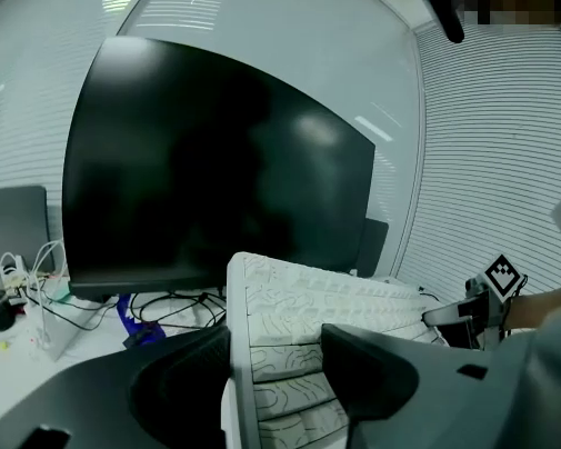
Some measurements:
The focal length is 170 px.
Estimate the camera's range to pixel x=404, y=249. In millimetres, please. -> About 790 millimetres.
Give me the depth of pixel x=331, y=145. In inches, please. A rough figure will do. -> Depth: 14 inches.
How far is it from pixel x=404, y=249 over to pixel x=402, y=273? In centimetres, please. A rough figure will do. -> They're about 14 centimetres apart.
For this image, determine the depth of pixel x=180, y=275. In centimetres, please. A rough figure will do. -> That's 22 centimetres.
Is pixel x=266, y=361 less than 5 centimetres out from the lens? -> No
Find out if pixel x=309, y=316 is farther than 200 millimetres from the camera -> No
